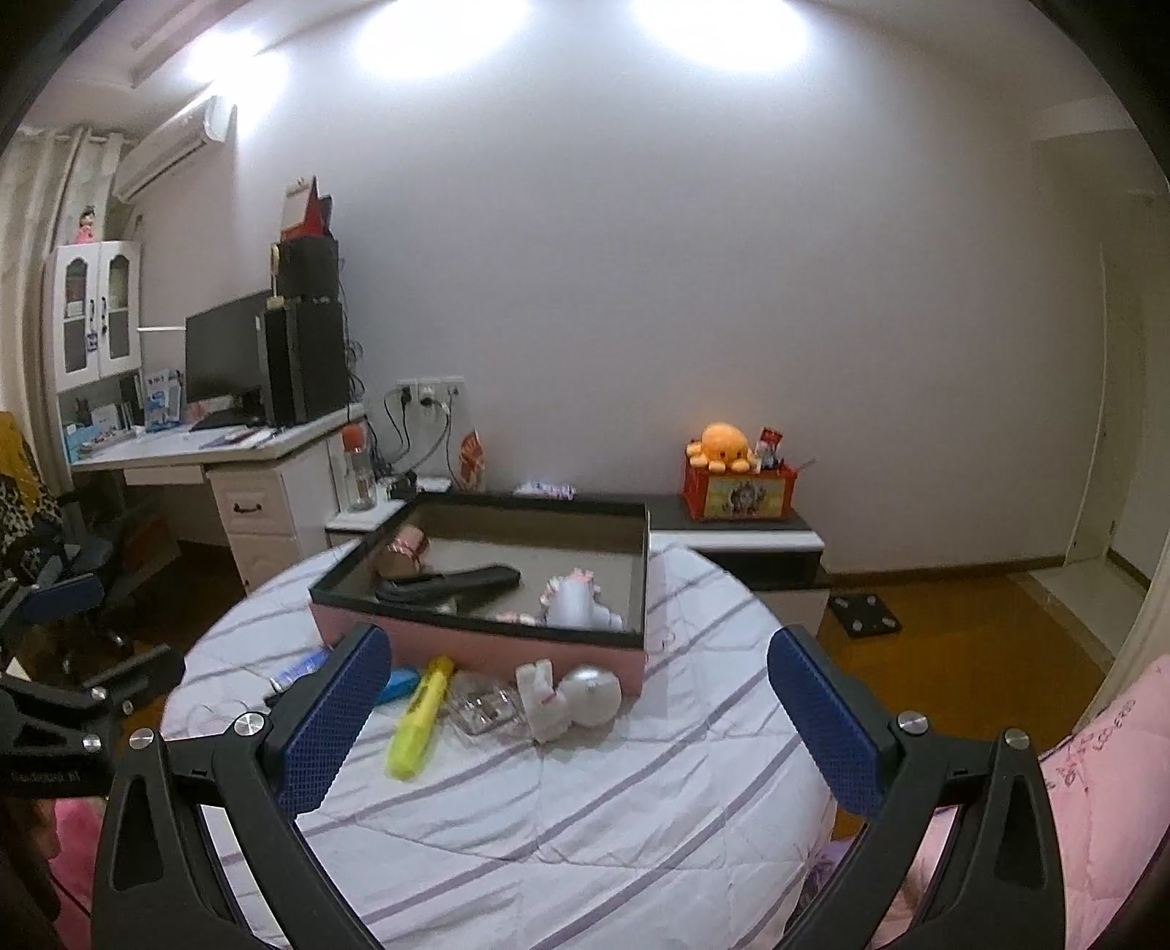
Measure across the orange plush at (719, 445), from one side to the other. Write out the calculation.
Real size ≈ 14.5 cm
Edges: (719, 423), (720, 473)
Size in the image = √((720 − 719)² + (473 − 423)²) = 50 px
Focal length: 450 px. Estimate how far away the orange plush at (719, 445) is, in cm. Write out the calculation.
Depth = focal length × real size / size in the image = 450 × 14.5 / 50 = 130.5 cm
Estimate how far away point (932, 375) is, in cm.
127.4
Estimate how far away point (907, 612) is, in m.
1.405
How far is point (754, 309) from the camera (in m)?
1.261
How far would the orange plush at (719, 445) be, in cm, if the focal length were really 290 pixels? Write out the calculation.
Depth = focal length × real size / size in the image = 290 × 14.5 / 50 = 84.1 cm
